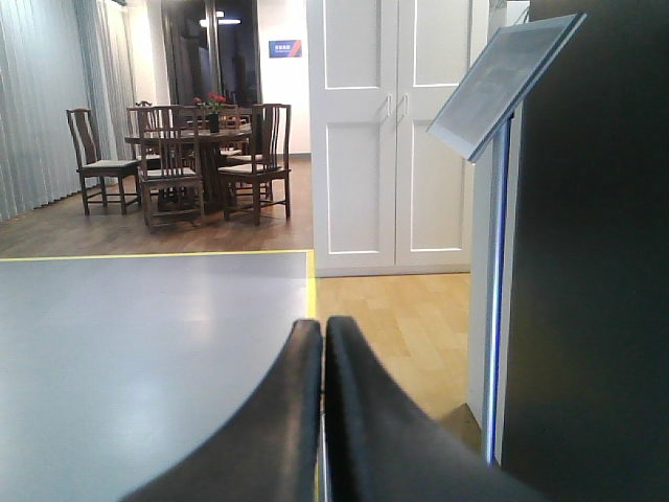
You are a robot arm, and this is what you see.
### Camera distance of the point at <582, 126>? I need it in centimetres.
85.5

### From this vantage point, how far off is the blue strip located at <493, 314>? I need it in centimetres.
84.0

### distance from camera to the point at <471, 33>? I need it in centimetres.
248.5

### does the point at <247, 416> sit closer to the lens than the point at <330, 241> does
yep

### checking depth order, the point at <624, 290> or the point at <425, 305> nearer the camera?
point at <624, 290>

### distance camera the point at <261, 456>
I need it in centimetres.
6.6

